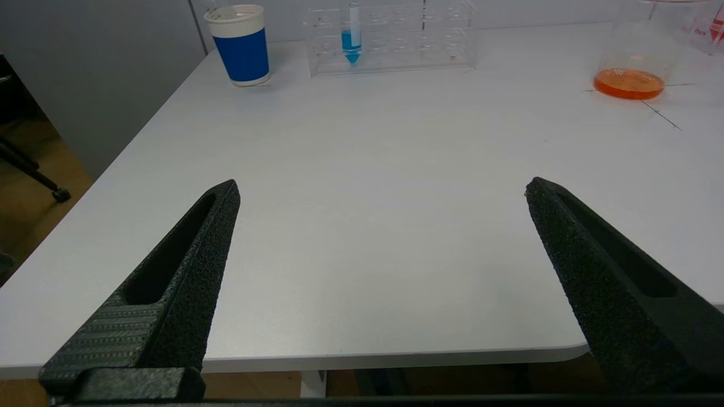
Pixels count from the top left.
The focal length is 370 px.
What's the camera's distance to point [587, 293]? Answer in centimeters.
Estimated at 8.9 cm.
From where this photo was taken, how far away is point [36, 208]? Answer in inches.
It's about 60.9 in away.
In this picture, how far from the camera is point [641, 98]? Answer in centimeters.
I'd say 41.0 cm.
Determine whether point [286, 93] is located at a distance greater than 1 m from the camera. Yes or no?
No
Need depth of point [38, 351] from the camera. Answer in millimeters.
Point [38, 351] sits about 230 mm away.
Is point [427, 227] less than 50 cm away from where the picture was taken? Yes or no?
Yes
